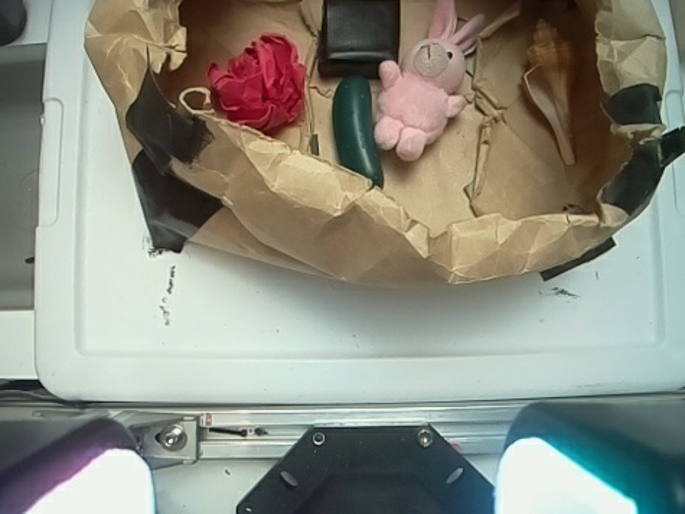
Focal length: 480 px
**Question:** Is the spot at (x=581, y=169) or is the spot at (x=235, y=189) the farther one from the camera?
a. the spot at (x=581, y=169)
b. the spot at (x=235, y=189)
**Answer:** a

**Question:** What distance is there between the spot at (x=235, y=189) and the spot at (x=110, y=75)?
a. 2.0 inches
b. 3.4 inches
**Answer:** b

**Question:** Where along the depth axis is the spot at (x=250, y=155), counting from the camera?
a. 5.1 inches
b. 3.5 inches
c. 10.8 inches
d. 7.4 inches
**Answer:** d

